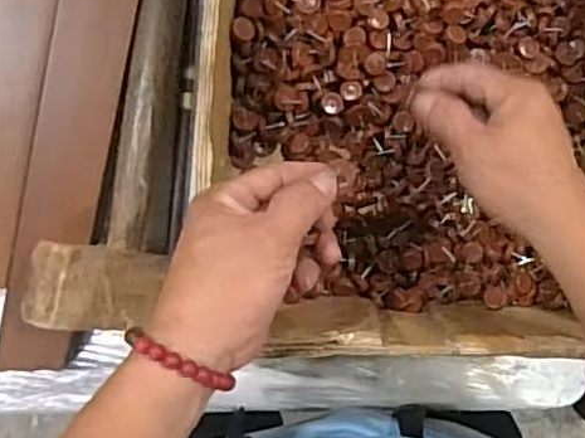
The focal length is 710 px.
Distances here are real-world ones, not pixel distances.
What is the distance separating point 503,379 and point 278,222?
0.972 ft

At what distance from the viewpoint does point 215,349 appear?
35.2 cm

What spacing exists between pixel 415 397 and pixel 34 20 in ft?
1.28

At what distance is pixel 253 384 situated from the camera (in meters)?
0.55

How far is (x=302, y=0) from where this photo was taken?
0.49m

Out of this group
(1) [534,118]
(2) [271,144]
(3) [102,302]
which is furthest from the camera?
(2) [271,144]

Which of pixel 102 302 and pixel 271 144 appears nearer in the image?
pixel 102 302

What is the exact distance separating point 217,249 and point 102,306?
0.524 ft

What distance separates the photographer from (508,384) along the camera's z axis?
0.56m

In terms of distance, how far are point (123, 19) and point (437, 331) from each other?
306 millimetres

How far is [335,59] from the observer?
506 mm

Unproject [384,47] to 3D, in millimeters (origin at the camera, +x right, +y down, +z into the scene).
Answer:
(68, -125, 506)

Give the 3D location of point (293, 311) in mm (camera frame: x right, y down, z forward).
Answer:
(4, 62, 489)

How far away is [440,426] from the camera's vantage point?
53.7cm

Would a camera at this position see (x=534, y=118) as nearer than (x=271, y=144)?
Yes

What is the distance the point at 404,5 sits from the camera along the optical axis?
1.608 feet

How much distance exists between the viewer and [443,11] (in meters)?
0.48

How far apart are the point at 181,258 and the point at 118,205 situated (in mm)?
164

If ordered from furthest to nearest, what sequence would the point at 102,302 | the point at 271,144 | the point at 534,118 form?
the point at 271,144
the point at 102,302
the point at 534,118

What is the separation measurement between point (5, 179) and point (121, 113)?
8.9 centimetres

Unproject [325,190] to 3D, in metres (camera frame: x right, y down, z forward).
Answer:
(0.020, -0.015, 0.385)

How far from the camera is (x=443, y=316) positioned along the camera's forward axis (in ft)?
1.64
